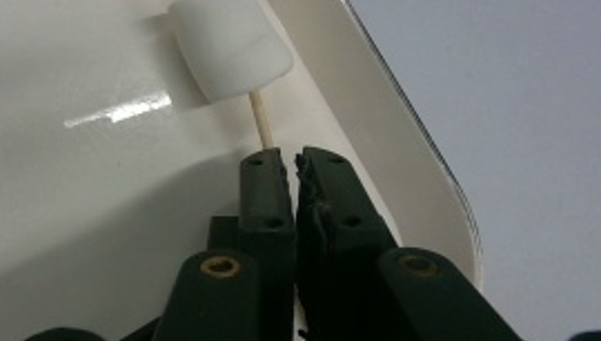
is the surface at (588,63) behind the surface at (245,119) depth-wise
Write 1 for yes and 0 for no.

1

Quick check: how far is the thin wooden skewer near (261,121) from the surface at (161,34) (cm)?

3.3 centimeters

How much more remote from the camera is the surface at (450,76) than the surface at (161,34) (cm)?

4.6 centimeters

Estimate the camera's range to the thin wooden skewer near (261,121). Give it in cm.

11.4 centimeters

